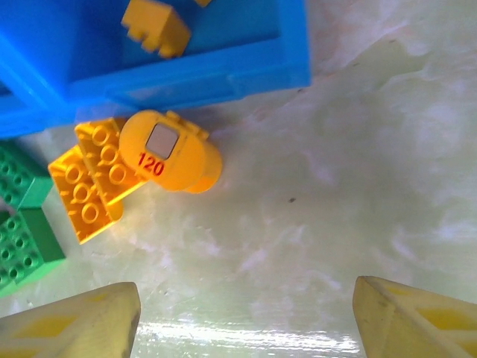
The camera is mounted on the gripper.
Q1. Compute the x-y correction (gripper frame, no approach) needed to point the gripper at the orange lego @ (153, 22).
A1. Move 2 inches to the left and 3 inches up.

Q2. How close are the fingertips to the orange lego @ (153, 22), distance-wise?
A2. That's about 7 inches.

